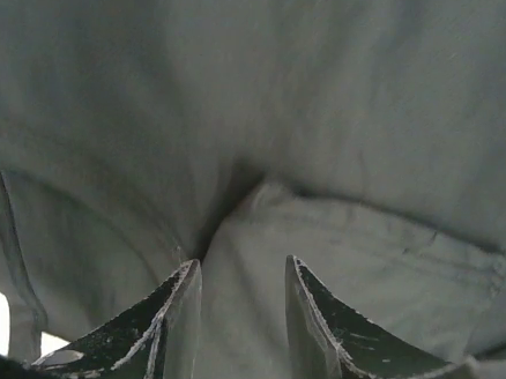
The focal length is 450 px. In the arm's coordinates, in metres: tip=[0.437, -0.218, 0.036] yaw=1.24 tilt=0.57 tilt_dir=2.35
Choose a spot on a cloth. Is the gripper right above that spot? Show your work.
Cloth: at (376, 106)
Spot straight below the gripper: (227, 246)
Offset right in the image ≈ 0.057 m
Offset up in the image ≈ 0.048 m
Image right, in the arm's axes = (cos(yaw), sin(yaw)) = (cos(1.24), sin(1.24)) = (0.325, 0.946)
Image up, in the arm's axes = (-sin(yaw), cos(yaw)) = (-0.946, 0.325)
Move = offset right * image right + offset up * image up = 0.057 * (0.325, 0.946) + 0.048 * (-0.946, 0.325) = (-0.027, 0.070) m
Target = tip + move = (0.437, -0.218) + (-0.027, 0.070) = (0.410, -0.148) m
Distance to move = sqrt((-0.027)^2 + 0.070^2) = 0.075 m
Lined up (within 0.02 m)? 0.075 >= 0.02, so no
